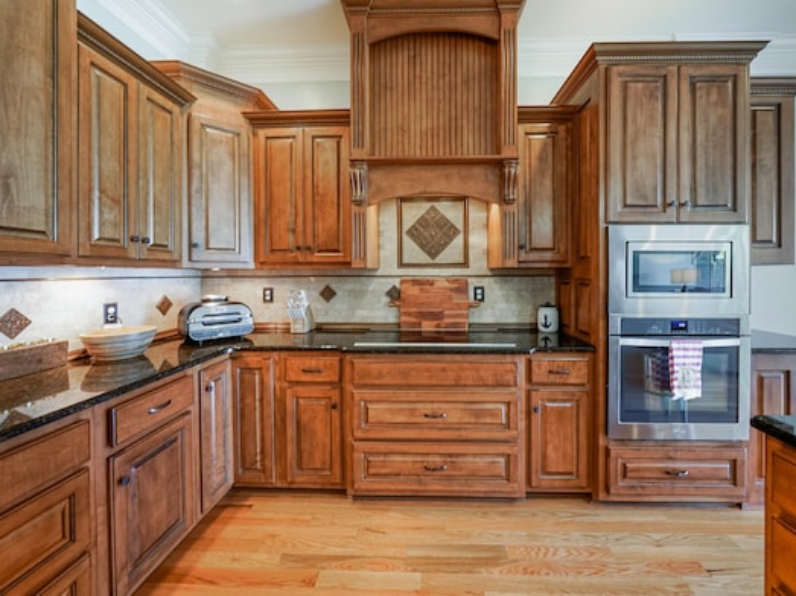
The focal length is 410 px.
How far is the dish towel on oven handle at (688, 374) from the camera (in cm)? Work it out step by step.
Endpoints: (685, 340), (685, 400)
Actual size ≈ 33.1 cm
Size in pixels = 400 - 340 = 60 px
Depth = focal length × actual size / size in pixels = 410 × 33.1 / 60 = 226.2 cm
